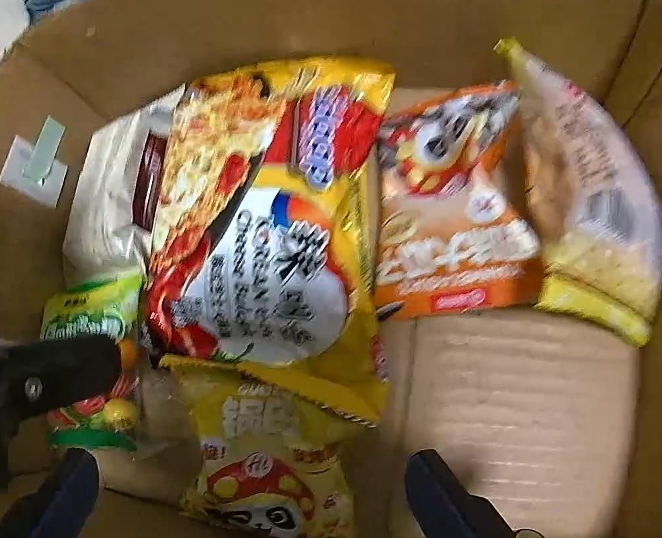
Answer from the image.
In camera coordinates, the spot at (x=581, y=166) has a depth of 126 mm.
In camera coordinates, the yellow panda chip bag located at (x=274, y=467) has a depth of 132 mm.
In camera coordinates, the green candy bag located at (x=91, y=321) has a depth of 167 mm.
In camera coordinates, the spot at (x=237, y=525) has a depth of 137 mm.
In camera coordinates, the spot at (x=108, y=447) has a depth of 159 mm.
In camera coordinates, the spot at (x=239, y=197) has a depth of 160 mm.
